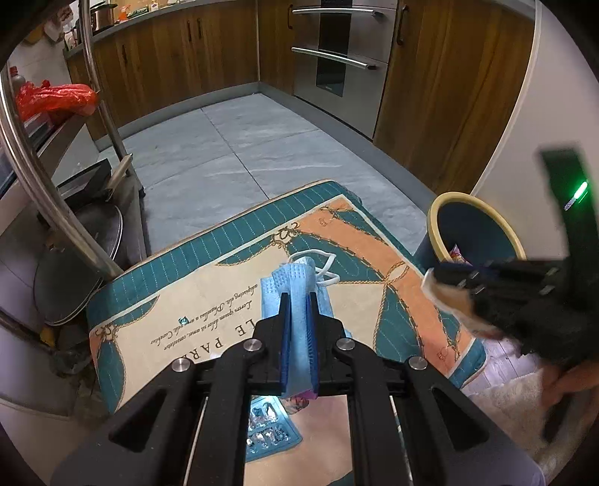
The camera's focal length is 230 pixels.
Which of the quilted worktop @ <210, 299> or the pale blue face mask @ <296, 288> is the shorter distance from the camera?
The pale blue face mask
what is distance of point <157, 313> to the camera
0.27 m
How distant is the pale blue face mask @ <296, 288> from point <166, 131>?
1.42 m
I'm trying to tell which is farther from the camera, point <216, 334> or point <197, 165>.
Point <197, 165>
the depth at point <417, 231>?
0.68 m
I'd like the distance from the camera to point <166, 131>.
1.09 m
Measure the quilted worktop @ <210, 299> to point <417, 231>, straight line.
0.65 m
